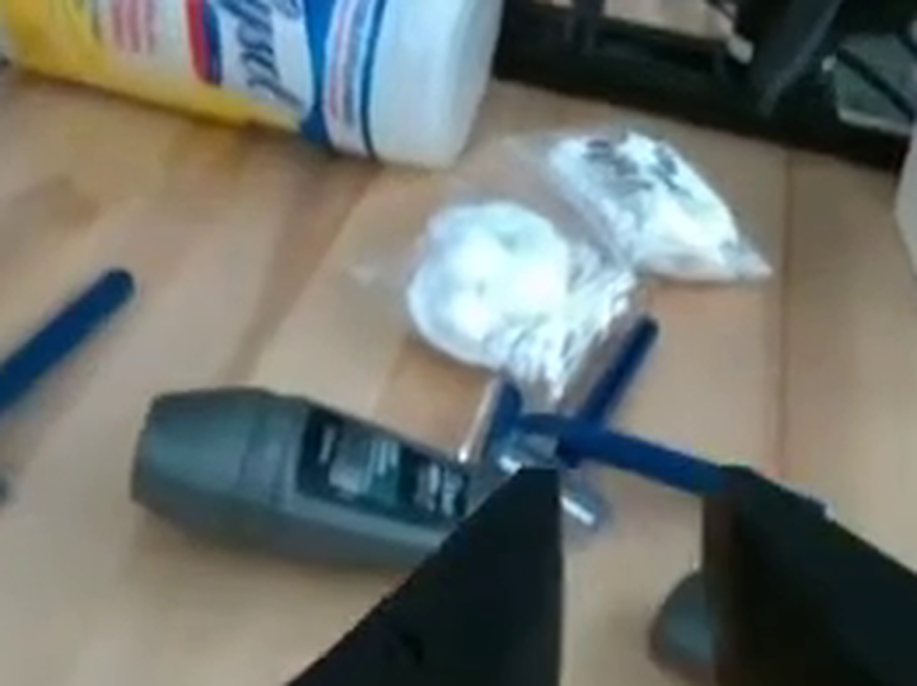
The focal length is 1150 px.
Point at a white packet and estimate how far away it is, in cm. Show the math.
Pixel: (617, 169)
Edge pixels: (578, 132), (727, 281)
Size in pixels = sqrt((727 - 578)^2 + (281 - 132)^2) = 211 px
True size: about 8.7 cm
Distance = focal length * true size / size in pixels = 1150 * 8.7 / 211 = 47.4 cm
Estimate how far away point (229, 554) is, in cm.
33.0
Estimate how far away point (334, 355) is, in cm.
40.8
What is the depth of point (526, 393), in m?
0.400
